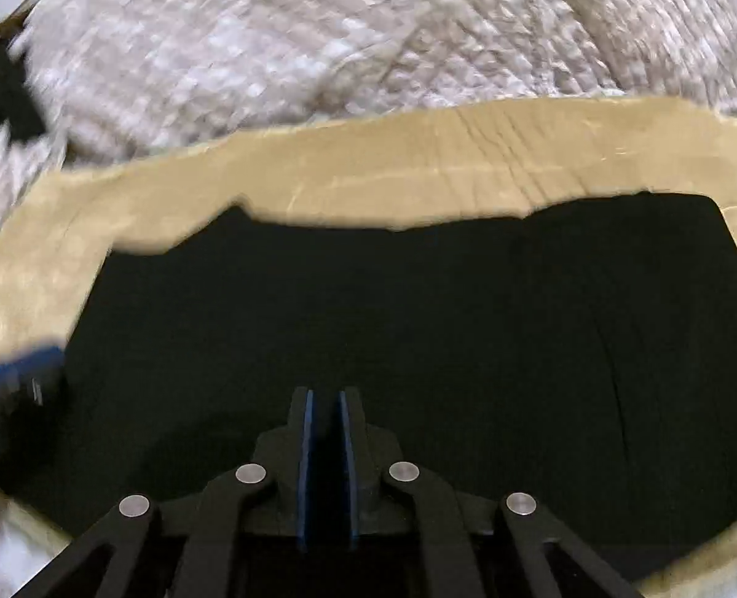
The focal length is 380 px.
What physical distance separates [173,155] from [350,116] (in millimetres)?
251

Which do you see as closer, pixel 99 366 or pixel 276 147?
pixel 99 366

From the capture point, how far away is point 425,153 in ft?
1.00

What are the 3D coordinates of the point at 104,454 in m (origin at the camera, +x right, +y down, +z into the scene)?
(-0.118, 0.072, 0.131)

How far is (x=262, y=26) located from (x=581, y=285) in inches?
19.25

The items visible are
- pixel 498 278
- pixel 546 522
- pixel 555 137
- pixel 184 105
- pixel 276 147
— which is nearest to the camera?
pixel 546 522

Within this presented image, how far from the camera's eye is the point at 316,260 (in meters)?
0.20

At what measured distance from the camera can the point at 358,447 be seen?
3.51 inches

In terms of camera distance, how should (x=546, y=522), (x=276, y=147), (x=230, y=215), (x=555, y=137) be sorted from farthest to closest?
(x=276, y=147)
(x=555, y=137)
(x=230, y=215)
(x=546, y=522)

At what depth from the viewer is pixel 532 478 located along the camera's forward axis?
0.332 ft

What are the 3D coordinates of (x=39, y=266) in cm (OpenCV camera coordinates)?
(-36.7, -3.9, 30.6)

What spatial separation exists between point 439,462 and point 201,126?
0.53m

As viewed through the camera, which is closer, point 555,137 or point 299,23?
point 555,137

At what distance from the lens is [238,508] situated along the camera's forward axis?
0.06 meters

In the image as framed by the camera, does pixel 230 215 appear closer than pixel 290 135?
Yes

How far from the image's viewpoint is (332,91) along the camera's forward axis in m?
0.43

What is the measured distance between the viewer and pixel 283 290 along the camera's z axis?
7.41 inches

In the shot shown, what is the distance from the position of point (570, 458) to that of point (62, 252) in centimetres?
47.2

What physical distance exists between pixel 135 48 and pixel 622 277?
0.64 meters

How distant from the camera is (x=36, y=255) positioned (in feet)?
1.06

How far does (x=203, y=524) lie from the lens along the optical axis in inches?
2.26

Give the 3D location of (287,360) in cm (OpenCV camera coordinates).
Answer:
(-3.4, 2.6, 15.6)

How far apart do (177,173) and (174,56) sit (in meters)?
0.20
